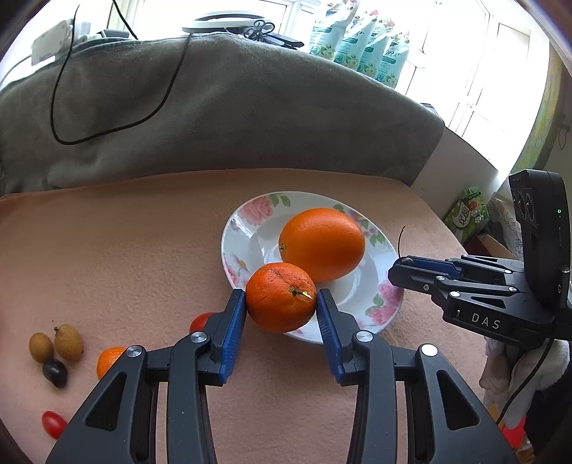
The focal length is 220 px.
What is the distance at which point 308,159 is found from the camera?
32.3 centimetres

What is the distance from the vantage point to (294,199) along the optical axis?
25.6 cm

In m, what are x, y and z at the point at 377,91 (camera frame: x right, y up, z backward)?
(0.139, 0.213, -0.266)

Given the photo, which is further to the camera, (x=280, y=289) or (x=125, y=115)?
(x=125, y=115)

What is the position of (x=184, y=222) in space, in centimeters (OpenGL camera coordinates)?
(-10.9, 1.1, -22.1)

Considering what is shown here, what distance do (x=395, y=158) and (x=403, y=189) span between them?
0.243 ft

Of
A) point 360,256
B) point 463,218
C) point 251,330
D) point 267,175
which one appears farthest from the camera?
point 463,218

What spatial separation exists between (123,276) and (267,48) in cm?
28.6

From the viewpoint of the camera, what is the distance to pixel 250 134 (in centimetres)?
25.0

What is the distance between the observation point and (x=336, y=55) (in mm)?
374

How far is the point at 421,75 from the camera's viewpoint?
0.951 metres

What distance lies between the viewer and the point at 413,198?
1.335 feet

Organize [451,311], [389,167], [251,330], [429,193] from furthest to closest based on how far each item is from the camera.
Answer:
1. [429,193]
2. [389,167]
3. [251,330]
4. [451,311]

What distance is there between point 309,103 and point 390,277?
226 mm

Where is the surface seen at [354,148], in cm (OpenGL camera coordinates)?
(11.4, 13.9, -33.6)

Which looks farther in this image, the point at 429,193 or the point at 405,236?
the point at 429,193

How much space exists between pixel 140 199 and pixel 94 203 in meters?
0.069

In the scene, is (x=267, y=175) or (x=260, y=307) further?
(x=267, y=175)

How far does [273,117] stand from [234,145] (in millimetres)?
59

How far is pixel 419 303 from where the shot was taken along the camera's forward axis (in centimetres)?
21.3

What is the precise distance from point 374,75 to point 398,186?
0.283m

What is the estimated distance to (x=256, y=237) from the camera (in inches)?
8.41

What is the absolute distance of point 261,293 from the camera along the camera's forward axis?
0.346ft
